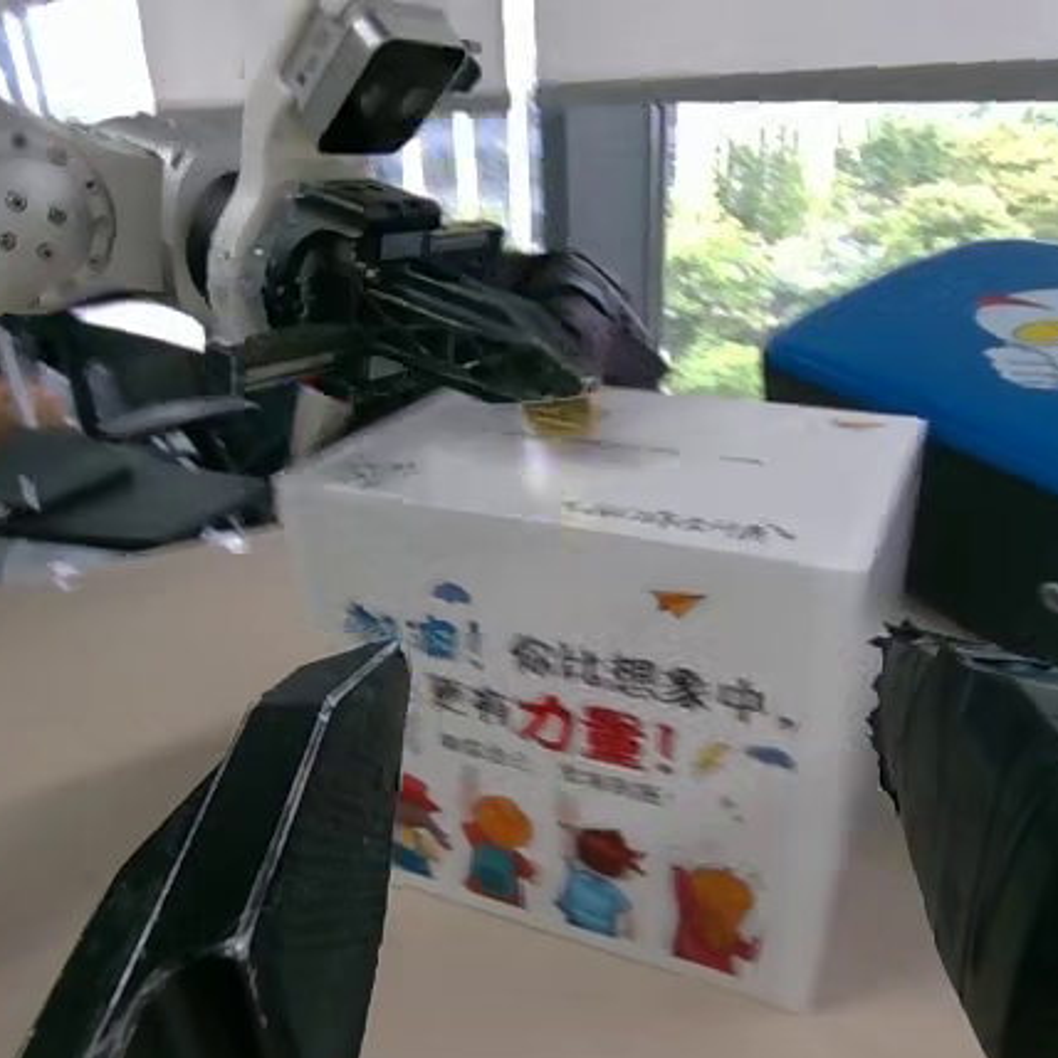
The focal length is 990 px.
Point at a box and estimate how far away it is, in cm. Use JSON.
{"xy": [636, 606], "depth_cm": 24.8}
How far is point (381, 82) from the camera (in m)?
0.28
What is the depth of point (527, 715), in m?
0.28
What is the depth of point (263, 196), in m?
0.29
